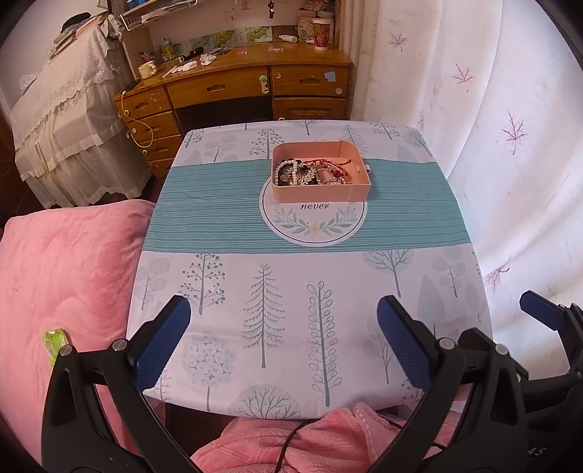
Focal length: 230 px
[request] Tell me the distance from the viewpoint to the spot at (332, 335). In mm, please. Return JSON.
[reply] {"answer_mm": 303}
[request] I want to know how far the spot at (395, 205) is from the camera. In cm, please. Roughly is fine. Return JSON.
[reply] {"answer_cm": 42}
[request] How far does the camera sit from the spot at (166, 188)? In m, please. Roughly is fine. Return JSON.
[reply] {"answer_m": 0.45}
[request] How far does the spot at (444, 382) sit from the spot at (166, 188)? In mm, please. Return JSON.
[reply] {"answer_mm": 550}
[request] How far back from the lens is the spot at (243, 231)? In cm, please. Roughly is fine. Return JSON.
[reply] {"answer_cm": 40}
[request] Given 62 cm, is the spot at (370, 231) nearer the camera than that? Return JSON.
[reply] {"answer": true}
